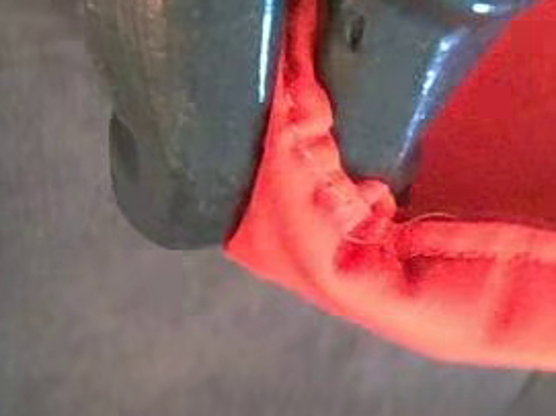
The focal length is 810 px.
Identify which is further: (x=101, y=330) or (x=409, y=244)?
(x=101, y=330)

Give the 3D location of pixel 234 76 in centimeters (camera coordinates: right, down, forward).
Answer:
(-0.3, -1.0, 6.2)

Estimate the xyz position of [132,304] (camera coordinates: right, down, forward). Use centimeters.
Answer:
(-8.5, 5.7, 46.6)

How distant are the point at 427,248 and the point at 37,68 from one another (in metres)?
0.349

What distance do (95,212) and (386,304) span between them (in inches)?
14.40

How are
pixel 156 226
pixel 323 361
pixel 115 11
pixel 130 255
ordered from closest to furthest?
pixel 115 11 < pixel 156 226 < pixel 130 255 < pixel 323 361

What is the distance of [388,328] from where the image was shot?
7.8cm

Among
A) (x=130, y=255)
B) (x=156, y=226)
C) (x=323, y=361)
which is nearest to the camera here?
(x=156, y=226)

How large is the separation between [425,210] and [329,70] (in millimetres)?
35

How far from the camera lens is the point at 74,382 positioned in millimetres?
487

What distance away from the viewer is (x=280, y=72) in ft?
0.218

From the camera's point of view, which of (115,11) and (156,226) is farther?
(156,226)

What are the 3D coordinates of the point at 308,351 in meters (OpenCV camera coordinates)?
(0.021, 0.098, 0.546)

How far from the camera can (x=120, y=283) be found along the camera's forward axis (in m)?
0.454

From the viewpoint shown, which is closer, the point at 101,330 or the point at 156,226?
the point at 156,226

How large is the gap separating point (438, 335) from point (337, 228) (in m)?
0.015

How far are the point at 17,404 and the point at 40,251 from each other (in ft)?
0.403

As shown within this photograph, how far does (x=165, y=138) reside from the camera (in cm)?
6.7

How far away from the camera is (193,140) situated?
67 millimetres

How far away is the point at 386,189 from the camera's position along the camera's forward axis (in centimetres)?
7.4

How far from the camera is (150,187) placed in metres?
0.076

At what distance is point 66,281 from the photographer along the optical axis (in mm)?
441

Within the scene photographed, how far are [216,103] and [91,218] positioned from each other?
374 mm
